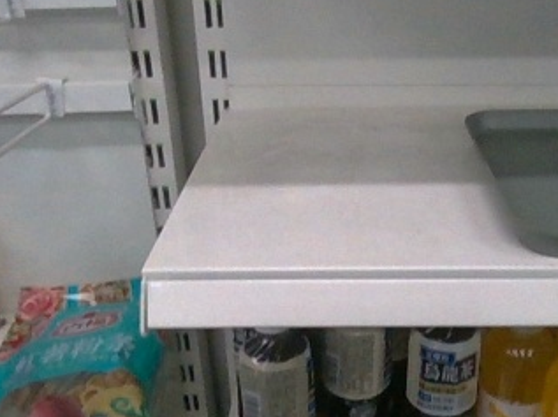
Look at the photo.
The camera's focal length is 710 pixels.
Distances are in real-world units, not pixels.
The direct distance between the spot at <25, 347> and the spot at <171, 152> works out to 0.256 meters.
Seen from the camera, the spot at <514, 335> lies at a depth of 0.587 meters.
Measured from the camera, the spot at <25, 347> is 0.750 meters away.
Seen from the camera, the spot at <171, 152> lies at a depth of 0.785 meters.
